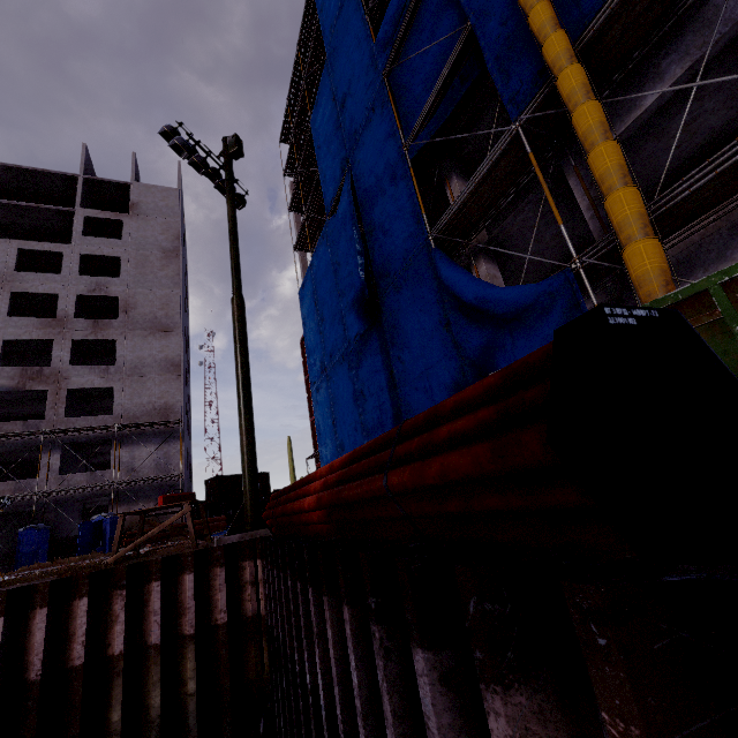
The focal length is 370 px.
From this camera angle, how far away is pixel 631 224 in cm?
534

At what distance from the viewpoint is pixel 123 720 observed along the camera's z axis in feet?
17.9

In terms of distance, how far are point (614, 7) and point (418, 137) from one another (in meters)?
7.06

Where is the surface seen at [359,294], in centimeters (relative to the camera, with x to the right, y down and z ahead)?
(-44, -330, 1639)

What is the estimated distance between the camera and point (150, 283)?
32219 millimetres

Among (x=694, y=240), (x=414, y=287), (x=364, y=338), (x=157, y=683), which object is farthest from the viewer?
(x=364, y=338)

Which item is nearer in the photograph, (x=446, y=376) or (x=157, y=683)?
(x=157, y=683)

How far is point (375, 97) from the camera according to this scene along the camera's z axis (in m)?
15.4

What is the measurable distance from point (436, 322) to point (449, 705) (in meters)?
10.9

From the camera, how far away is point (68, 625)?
5691 mm

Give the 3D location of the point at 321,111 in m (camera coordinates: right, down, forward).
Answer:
(-2.86, -15.42, 22.08)

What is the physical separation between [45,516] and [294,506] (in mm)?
29156

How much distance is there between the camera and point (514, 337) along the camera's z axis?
880 cm

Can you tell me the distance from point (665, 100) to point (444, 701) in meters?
11.2

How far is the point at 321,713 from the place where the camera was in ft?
11.0

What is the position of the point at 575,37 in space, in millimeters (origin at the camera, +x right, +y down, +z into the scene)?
(4104, -6573, 7316)

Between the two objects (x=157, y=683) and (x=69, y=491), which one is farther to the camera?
(x=69, y=491)

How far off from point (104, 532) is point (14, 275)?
21216mm

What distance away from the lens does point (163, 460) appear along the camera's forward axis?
27.6 metres

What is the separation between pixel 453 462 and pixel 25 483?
32.9 m

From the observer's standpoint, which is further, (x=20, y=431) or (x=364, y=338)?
(x=20, y=431)

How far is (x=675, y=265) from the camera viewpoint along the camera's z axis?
24.7 feet

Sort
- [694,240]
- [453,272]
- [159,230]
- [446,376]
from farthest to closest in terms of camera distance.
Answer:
[159,230] > [446,376] > [453,272] > [694,240]
